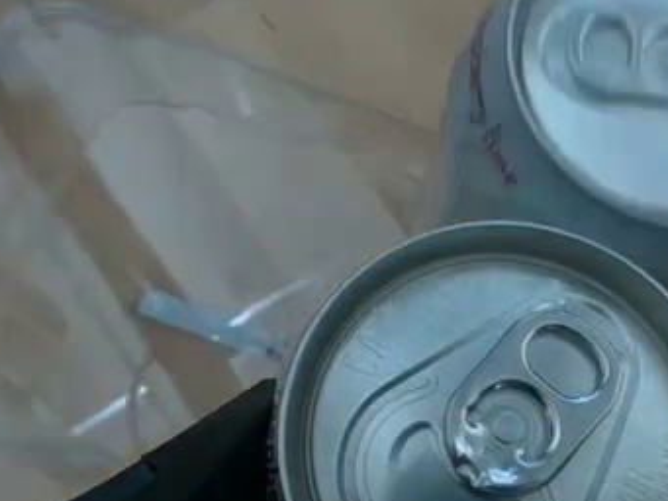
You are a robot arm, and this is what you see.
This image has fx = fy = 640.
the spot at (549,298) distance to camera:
8.6 cm.
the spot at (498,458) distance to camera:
7.7 cm.
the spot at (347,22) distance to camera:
23.5 cm.
